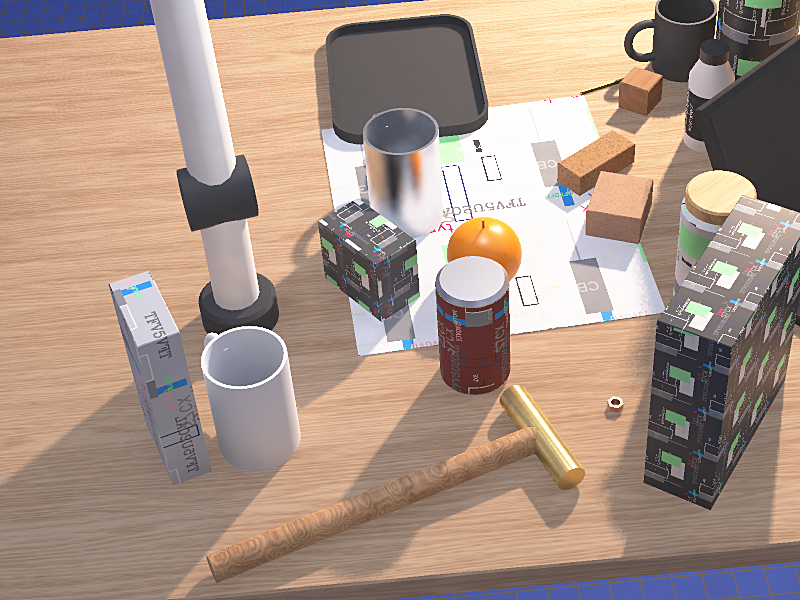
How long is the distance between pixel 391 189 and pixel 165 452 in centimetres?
37.5

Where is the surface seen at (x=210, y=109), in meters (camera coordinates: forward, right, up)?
(1.315, -0.166, 0.167)

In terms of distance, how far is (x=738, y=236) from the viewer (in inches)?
48.74

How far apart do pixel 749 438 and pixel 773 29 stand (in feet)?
1.626

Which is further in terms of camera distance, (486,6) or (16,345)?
(486,6)

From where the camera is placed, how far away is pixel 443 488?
130.8cm

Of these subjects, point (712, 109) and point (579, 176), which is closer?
point (712, 109)

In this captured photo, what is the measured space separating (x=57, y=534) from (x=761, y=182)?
0.730 m

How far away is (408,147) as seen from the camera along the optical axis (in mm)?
1570

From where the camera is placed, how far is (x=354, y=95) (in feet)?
5.710

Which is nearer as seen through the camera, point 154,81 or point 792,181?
point 792,181

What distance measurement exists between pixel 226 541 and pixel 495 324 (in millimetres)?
303

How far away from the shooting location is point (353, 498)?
4.236 ft

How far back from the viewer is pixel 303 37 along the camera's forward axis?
1.839m

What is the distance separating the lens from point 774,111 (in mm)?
1440

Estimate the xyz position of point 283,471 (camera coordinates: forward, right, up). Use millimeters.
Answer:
(1349, -105, -154)

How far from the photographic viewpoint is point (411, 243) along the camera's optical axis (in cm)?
144.2
